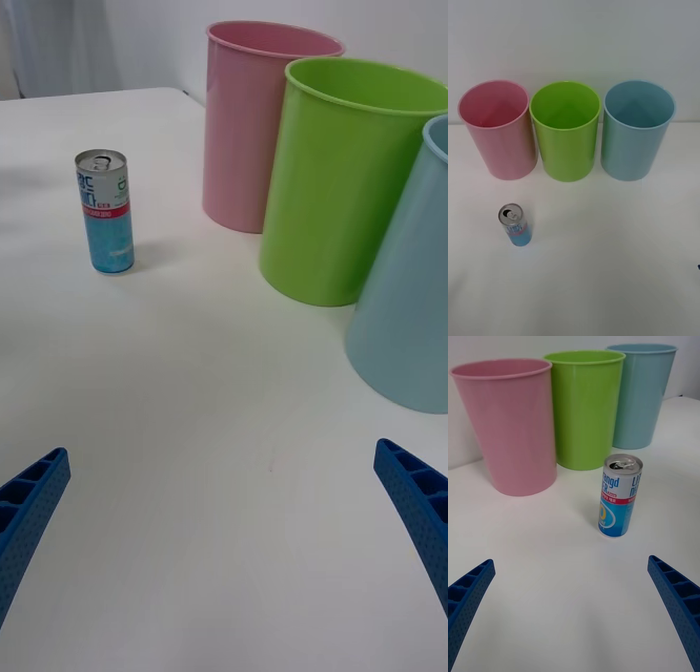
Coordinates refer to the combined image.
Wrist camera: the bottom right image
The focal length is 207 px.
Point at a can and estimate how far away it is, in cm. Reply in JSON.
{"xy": [619, 495], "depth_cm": 28.6}
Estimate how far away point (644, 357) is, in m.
0.422
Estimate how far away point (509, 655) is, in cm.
22.6
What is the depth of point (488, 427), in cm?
33.2
